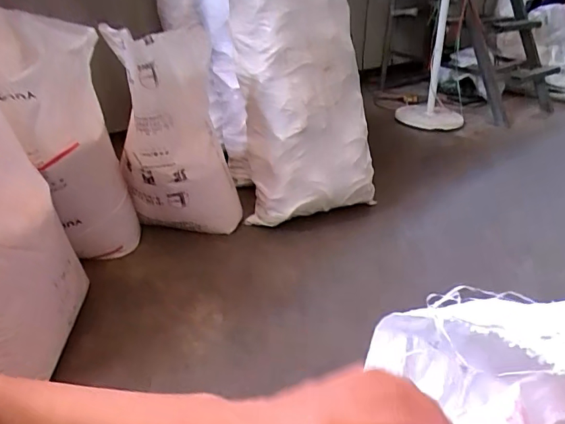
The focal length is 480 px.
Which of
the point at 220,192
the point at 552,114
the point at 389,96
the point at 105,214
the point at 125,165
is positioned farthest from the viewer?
the point at 389,96

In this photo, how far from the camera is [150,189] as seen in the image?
1418 mm

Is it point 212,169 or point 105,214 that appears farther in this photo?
point 212,169

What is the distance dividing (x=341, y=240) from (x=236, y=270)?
0.363 meters

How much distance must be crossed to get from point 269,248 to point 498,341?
1.157 metres

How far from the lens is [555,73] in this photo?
2.078 metres

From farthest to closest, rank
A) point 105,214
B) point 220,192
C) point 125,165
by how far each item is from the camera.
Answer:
point 125,165
point 220,192
point 105,214

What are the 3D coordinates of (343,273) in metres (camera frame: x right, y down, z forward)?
(0.203, 0.202, 1.582)

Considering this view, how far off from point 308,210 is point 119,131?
75.5cm

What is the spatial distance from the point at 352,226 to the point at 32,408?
132.8 centimetres

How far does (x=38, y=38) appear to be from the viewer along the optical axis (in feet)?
4.005

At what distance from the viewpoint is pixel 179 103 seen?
58.99 inches

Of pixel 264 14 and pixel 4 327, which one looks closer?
pixel 4 327

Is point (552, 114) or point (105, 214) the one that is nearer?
point (105, 214)

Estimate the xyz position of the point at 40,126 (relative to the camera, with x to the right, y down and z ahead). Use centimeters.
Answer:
(-64.6, -22.8, 128.1)

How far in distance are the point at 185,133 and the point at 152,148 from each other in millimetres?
129

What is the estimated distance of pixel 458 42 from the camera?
1.990 m

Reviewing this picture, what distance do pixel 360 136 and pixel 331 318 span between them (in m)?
0.595

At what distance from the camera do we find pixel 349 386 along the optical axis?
330 millimetres

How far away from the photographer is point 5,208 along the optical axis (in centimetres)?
95.9

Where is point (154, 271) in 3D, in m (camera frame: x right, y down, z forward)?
(-0.382, 0.176, 1.430)

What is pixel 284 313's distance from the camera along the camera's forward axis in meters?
1.583

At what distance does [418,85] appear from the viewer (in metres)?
2.337
